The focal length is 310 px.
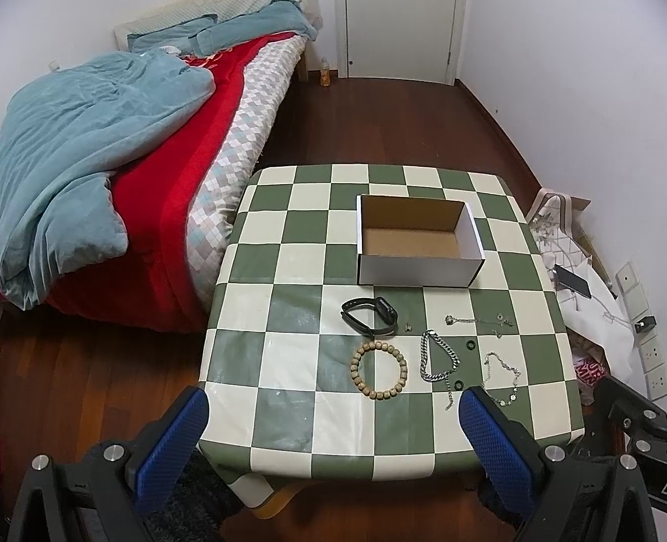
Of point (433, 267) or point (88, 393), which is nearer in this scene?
point (433, 267)

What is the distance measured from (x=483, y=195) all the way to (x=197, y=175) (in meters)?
0.60

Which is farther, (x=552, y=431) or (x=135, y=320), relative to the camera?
(x=135, y=320)

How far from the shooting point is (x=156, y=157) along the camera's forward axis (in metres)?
0.62

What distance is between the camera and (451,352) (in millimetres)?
387

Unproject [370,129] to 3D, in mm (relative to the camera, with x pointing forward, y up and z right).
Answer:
(1568, 795, 205)

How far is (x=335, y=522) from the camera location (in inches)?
22.70

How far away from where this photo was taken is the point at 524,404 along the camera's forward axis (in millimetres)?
335

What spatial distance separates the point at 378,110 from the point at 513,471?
198.1 centimetres

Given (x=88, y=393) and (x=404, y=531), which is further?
(x=88, y=393)

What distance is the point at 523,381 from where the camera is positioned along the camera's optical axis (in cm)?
35.4

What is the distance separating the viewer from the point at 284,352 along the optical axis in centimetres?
39.7

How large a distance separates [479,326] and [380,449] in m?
0.23

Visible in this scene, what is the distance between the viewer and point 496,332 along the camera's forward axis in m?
0.40

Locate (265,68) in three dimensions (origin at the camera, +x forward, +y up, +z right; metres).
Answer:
(1.044, 0.849, -0.279)

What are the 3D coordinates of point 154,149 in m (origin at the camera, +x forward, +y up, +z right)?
(0.639, 0.322, -0.453)

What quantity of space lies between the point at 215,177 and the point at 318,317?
1.303 feet

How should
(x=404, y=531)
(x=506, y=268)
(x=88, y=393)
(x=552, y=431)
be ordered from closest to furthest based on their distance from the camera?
(x=552, y=431), (x=506, y=268), (x=404, y=531), (x=88, y=393)

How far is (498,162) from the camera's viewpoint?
4.663 ft

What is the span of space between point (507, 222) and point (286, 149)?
4.011 ft

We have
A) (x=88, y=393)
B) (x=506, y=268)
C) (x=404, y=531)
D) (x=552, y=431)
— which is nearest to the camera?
(x=552, y=431)

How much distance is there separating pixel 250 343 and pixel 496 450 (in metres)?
0.38

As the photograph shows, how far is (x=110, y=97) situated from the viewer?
664 mm
